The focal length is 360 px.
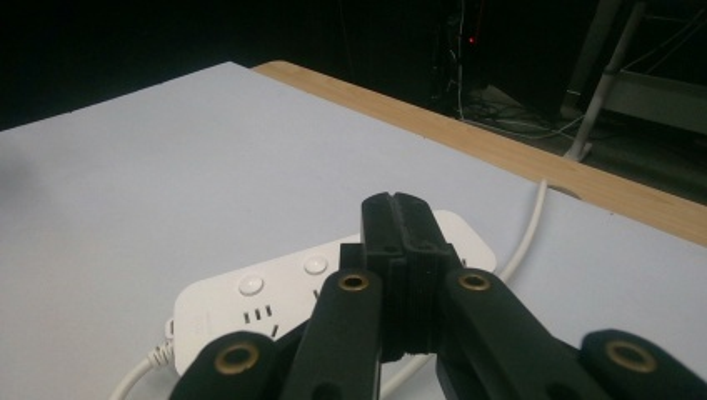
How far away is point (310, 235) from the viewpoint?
30.3 centimetres

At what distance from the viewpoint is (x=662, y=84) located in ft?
4.436

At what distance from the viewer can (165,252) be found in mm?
289

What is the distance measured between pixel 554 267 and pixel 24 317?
1.246ft

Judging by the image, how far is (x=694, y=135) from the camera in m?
1.606

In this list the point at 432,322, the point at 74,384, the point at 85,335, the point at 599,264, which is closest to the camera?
the point at 432,322

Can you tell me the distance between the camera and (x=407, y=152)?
1.330 feet

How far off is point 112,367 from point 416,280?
0.227 metres

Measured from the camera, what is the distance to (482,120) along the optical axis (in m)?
2.009

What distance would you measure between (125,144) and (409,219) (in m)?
0.440

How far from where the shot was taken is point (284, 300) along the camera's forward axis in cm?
21.9

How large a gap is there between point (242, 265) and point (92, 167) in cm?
23.7

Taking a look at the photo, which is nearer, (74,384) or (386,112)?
(74,384)

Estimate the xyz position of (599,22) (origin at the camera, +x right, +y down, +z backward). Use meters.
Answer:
(1.107, -0.797, -1.615)

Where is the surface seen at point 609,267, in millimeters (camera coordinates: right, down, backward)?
(198, 53, -278)

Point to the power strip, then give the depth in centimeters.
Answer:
(275, 295), 22.2 centimeters

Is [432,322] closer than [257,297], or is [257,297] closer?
[432,322]

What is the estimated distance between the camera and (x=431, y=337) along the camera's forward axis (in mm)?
80
